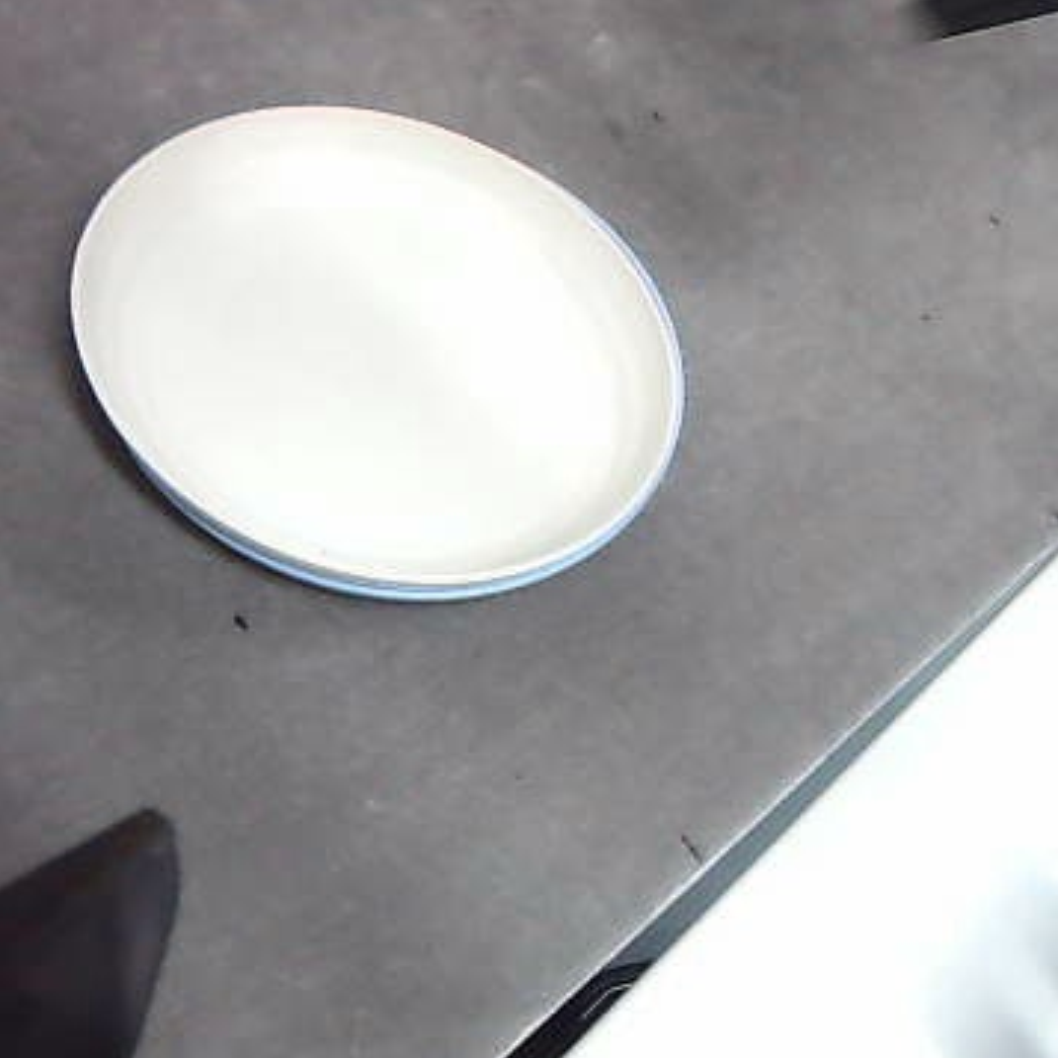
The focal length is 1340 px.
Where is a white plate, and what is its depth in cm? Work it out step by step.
Location: (392, 366)
Edges: (93, 214), (650, 492)
Span in the image = sqrt((650 - 93)^2 + (492 - 214)^2) = 623 px
Actual span ≈ 21.5 cm
Distance = focal length * actual span / span in the image = 1340 * 21.5 / 623 = 46.2 cm
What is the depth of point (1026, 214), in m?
0.64
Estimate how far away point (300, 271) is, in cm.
49.4
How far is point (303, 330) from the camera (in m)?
0.48
